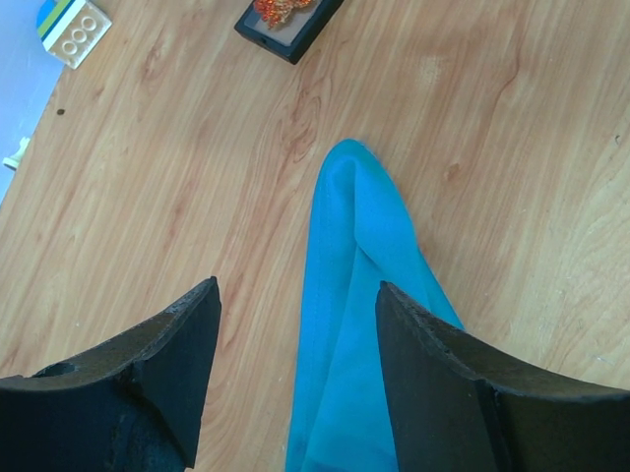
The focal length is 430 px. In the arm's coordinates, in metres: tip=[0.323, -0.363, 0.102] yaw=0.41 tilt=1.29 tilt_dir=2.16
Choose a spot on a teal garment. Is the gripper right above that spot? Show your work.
Teal garment: pixel (362, 253)
Where the gripper would land: (382, 323)
Offset right in the picture: about 0.000 m
Offset up in the picture: about 0.032 m
Picture right, in the arm's axes = (cos(yaw), sin(yaw)) = (cos(0.41), sin(0.41)) = (0.917, 0.399)
Picture up, in the arm's axes = (-sin(yaw), cos(yaw)) = (-0.399, 0.917)
Move = offset right * picture right + offset up * picture up = 0.000 * (0.917, 0.399) + 0.032 * (-0.399, 0.917) = (-0.013, 0.029) m
Target = tip + move = (0.323, -0.363) + (-0.013, 0.029) = (0.310, -0.334) m
Length of the move = sqrt((-0.013)^2 + 0.029^2) = 0.032 m
Lined up (within 0.02 m)? 0.032 >= 0.02, so no
